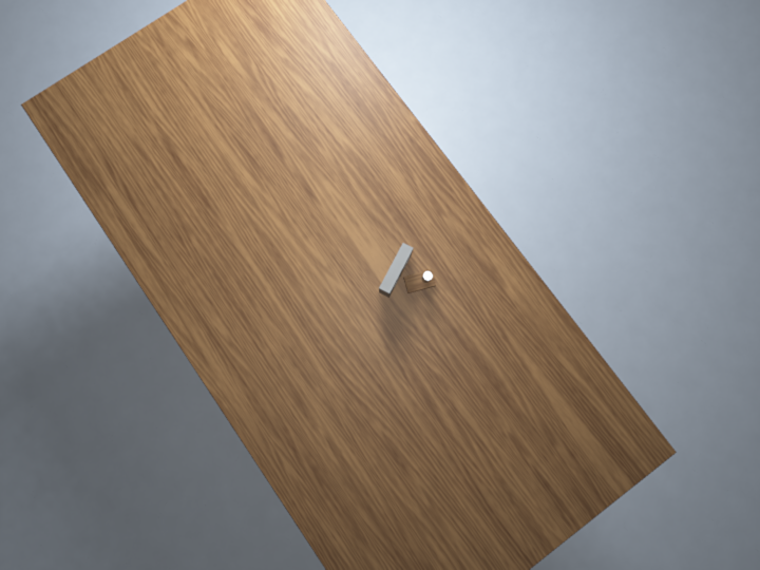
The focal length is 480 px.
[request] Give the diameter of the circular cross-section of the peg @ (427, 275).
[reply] 1.8 cm
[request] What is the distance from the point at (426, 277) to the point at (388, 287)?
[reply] 8.6 cm
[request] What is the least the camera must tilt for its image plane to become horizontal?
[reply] 8°
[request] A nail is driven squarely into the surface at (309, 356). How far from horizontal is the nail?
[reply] 90°
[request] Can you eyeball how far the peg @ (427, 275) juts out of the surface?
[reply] 4.2 cm
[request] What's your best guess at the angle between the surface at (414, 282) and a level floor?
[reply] 0°
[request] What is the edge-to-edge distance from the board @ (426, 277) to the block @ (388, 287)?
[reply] 0.7 cm
